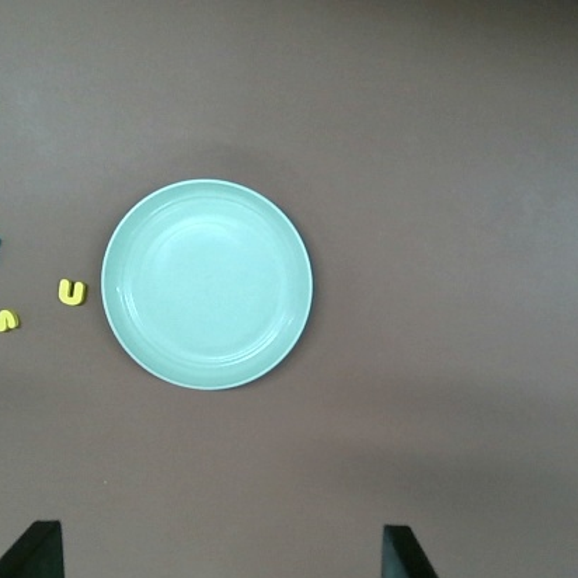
> Judging by the image, how wide do you think the blue plate is?
[a] 19.9 cm [b] 11.1 cm
a
> Tell me how far into the scene the blue plate sits, measured from the camera.
[a] 24.3 cm [b] 53.0 cm
b
